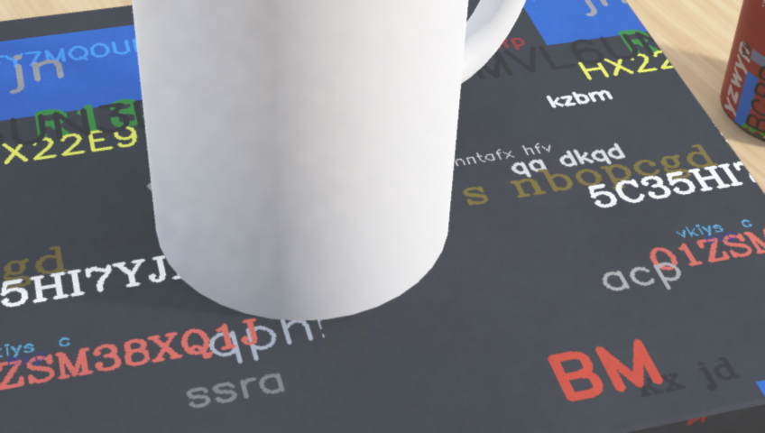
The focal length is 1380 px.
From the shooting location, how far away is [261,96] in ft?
0.861

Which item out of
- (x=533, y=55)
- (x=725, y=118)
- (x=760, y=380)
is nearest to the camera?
(x=760, y=380)

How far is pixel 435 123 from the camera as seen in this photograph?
11.22 inches

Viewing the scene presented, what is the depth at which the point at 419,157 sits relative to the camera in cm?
28.6

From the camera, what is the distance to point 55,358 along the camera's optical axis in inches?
11.53

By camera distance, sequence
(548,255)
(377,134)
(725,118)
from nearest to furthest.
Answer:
(377,134) < (548,255) < (725,118)

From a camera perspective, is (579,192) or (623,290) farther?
(579,192)

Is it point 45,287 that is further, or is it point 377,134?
point 45,287

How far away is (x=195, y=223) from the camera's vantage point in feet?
0.964

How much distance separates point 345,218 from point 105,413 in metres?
0.063

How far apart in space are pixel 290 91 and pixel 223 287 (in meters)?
0.059

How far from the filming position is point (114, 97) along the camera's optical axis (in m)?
0.360

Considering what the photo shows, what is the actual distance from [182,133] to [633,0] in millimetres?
408

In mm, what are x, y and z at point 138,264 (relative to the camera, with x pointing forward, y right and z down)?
(314, -55, 11)

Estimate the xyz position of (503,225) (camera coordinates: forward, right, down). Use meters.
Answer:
(0.328, 0.029, 0.002)

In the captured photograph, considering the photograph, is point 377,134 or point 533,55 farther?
point 533,55

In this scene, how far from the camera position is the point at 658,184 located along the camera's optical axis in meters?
0.341

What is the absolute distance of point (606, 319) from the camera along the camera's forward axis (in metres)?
0.307

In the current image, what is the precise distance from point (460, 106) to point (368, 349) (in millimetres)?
89

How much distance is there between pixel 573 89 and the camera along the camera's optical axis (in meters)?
0.369

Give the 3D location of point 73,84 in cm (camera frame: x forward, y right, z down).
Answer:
(36.4, -8.1, -3.5)

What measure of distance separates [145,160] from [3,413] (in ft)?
0.273

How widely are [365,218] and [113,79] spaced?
11.0 cm
